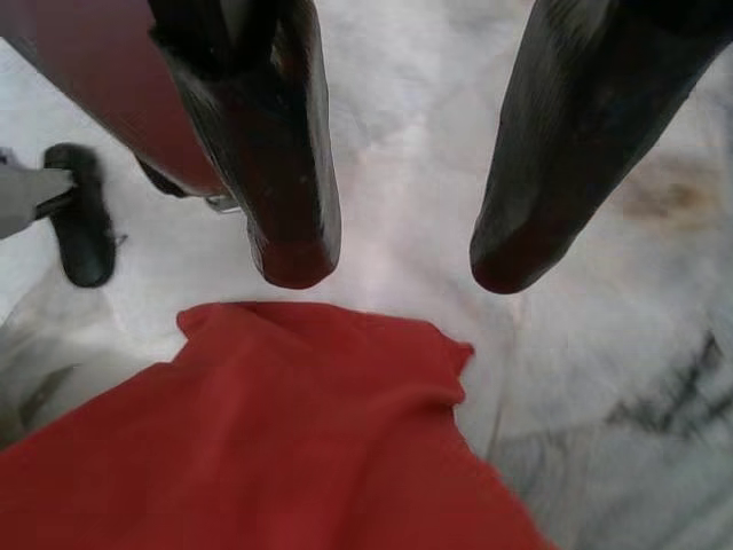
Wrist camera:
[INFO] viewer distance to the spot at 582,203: 6.7 cm
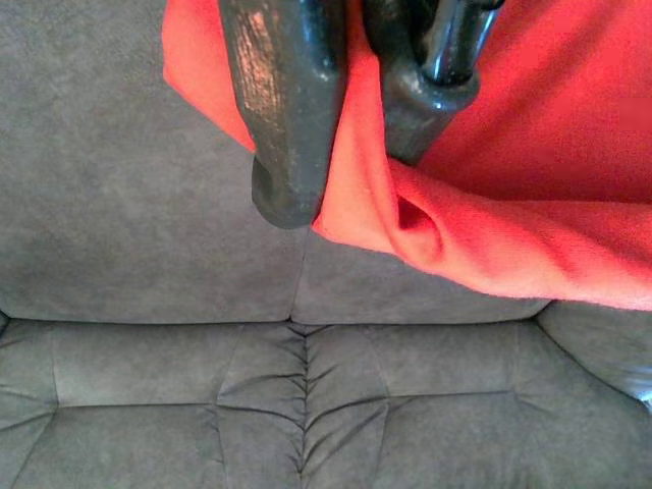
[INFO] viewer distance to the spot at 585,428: 69.6 cm
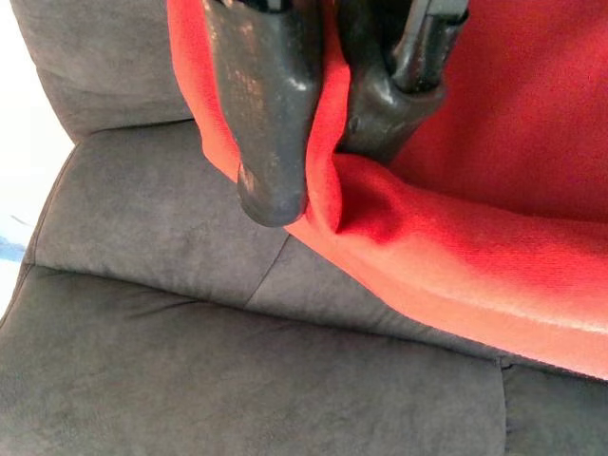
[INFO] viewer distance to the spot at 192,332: 44.4 cm
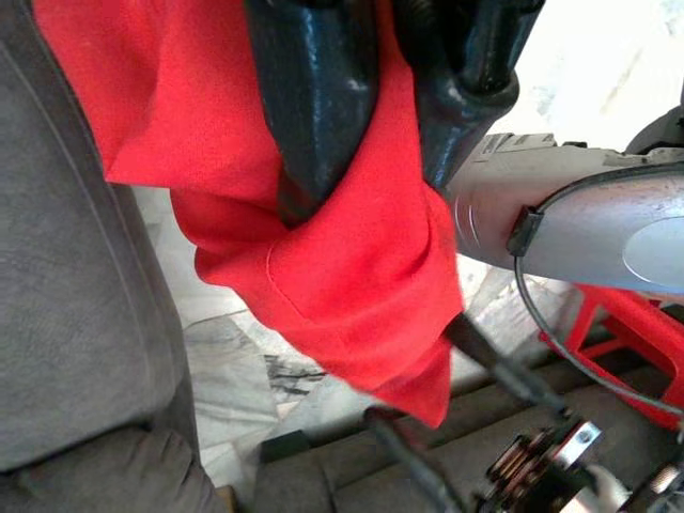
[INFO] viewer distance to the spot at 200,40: 7.7 cm
